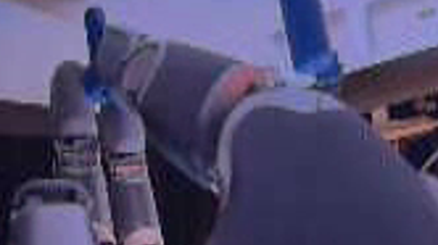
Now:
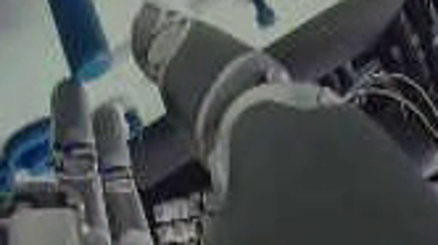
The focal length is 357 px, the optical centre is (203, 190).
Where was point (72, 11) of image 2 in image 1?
[307, 7]
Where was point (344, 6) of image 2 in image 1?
out of view
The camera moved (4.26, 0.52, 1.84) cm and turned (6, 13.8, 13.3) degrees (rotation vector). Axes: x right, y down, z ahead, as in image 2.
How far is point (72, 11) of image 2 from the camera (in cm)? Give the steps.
In image 1: (307, 7)
Lens distortion: too large to triangulate
Depth by eye: about 11.7 cm
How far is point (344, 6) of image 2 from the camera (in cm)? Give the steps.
In image 1: out of view, so can't triangulate
Depth by eye: about 37.0 cm
